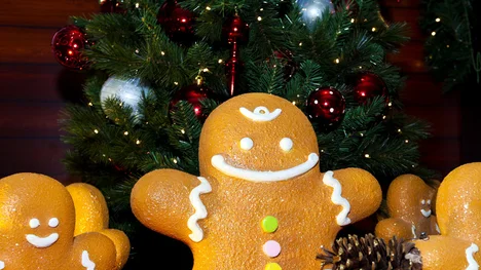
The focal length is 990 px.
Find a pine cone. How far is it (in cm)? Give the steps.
Pixel: (373, 264)
Opposite edges: (317, 257), (420, 269)
Apparent span = √((420 − 317)² + (269 − 257)²) = 104 px
Actual span ≈ 12.4 cm
Distance from the camera = focal length × actual span / apparent span = 990 × 12.4 / 104 = 118.0 cm
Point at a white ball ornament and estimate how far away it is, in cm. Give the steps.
Pixel: (124, 91)
Opposite edges: (102, 87), (146, 94)
Apparent span = √((146 − 102)² + (94 − 87)²) = 45 px
Actual span ≈ 7.7 cm
Distance from the camera = focal length × actual span / apparent span = 990 × 7.7 / 45 = 169.4 cm
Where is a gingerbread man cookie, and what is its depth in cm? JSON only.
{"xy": [255, 233], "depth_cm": 138.4}
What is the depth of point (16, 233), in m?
1.242
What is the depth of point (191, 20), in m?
1.628
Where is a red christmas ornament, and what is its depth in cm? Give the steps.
Pixel: (234, 40)
Opposite edges: (231, 95), (236, 14)
Apparent span = √((236 − 231)² + (95 − 14)²) = 81 px
Actual span ≈ 13.1 cm
Distance from the camera = focal length × actual span / apparent span = 990 × 13.1 / 81 = 160.1 cm
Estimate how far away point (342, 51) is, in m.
1.686
